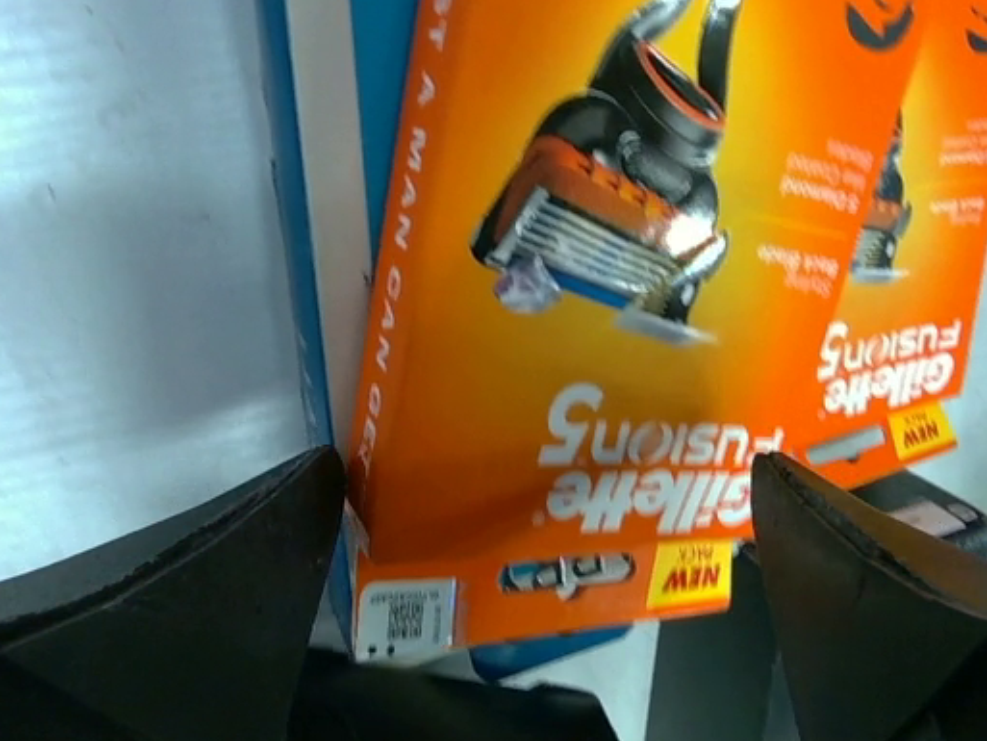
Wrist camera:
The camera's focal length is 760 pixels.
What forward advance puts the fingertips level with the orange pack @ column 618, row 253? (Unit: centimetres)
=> Roughly 2.4 centimetres ahead of the tips.
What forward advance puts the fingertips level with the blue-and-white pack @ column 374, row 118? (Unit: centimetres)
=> Roughly 3.8 centimetres ahead of the tips.
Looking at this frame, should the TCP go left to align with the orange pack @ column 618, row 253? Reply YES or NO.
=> NO
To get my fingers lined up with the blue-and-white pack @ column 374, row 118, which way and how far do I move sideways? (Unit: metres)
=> 0.031 metres to the left.
